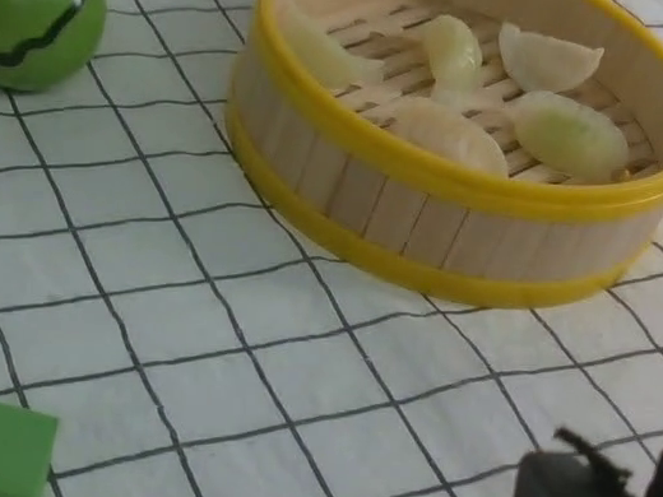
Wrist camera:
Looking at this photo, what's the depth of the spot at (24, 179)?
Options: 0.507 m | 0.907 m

0.507 m

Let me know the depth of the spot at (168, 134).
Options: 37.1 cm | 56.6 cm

56.6 cm

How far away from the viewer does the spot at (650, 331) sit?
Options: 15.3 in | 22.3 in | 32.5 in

22.3 in

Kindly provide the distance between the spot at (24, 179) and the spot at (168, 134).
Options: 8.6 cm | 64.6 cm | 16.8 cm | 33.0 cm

8.6 cm

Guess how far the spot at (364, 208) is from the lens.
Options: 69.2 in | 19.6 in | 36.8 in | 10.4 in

19.6 in

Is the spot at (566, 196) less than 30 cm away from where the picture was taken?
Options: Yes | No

No

